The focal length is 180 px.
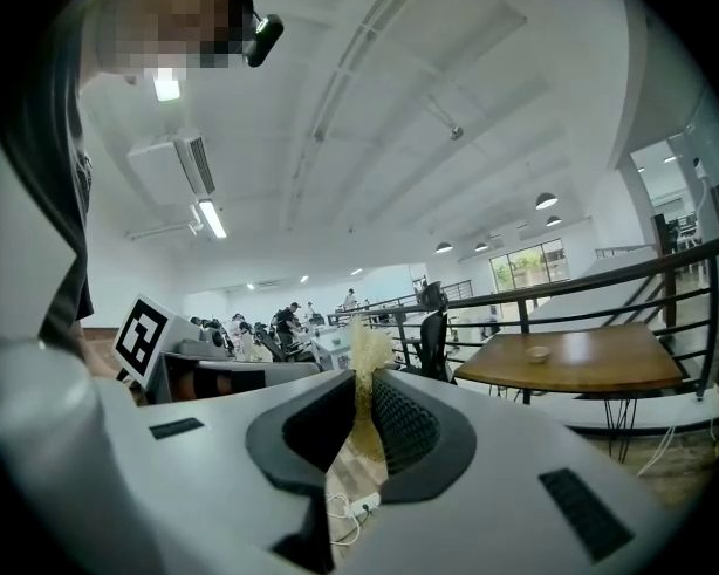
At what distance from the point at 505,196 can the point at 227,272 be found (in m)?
8.150

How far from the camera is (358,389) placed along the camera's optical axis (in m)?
0.102

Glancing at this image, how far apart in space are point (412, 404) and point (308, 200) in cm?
415.5

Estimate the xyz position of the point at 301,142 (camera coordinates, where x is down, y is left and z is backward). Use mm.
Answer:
(-1970, 800, -1915)

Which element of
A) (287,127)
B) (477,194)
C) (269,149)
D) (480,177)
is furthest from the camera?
(477,194)

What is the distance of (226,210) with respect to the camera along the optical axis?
113.12 inches

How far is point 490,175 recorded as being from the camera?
3394mm

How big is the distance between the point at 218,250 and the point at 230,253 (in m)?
0.302

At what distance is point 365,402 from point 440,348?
4.486 ft

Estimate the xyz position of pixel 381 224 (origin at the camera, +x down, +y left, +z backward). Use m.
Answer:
(-2.017, -0.686, -5.372)

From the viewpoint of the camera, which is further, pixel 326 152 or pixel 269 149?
pixel 326 152

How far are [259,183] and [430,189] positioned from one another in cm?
395.2

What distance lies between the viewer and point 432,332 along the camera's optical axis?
3.512ft

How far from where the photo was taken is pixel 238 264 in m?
3.867

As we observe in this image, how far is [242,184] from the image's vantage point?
246.1cm

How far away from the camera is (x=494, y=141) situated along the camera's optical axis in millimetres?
2357

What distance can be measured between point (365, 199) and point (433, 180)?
5.763 feet

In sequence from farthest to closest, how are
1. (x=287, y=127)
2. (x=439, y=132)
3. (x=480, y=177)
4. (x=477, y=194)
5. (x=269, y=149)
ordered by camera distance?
(x=477, y=194) → (x=480, y=177) → (x=439, y=132) → (x=269, y=149) → (x=287, y=127)

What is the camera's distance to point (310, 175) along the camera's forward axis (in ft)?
8.538

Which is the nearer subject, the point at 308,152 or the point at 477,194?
the point at 308,152

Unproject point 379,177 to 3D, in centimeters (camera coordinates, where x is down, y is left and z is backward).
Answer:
(-236.6, -43.3, -338.1)

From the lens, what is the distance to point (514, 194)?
154.72 inches
